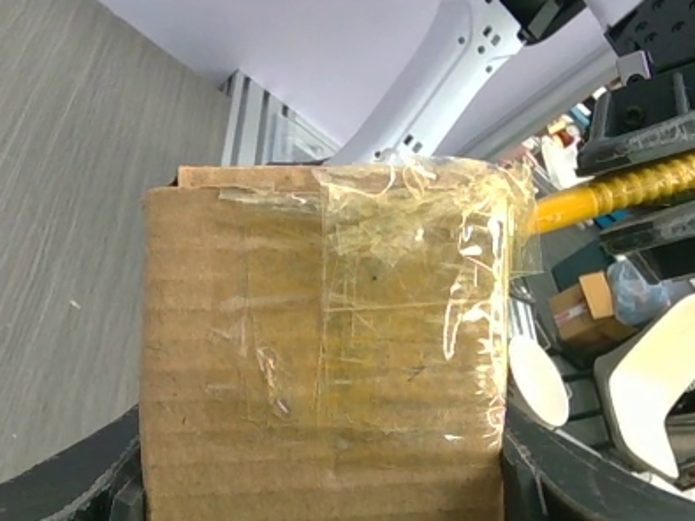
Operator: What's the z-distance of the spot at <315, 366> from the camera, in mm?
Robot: 95mm
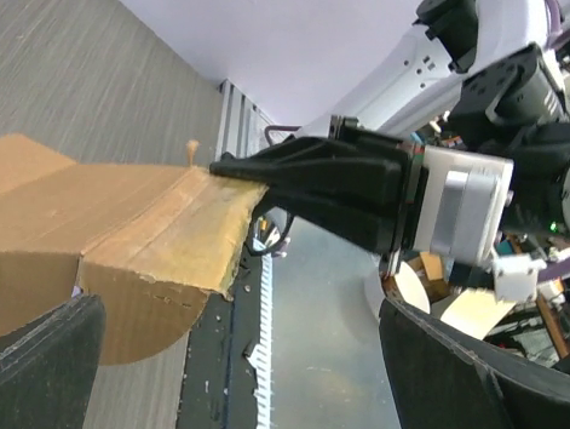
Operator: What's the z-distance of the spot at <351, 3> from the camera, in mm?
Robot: 801mm
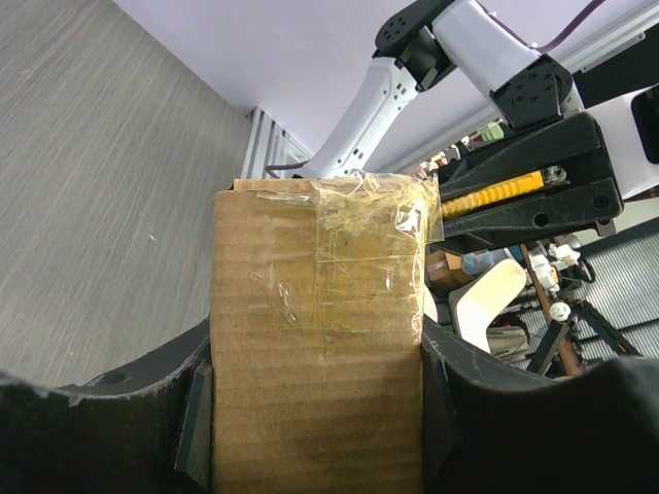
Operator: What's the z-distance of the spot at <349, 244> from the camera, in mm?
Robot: 99mm
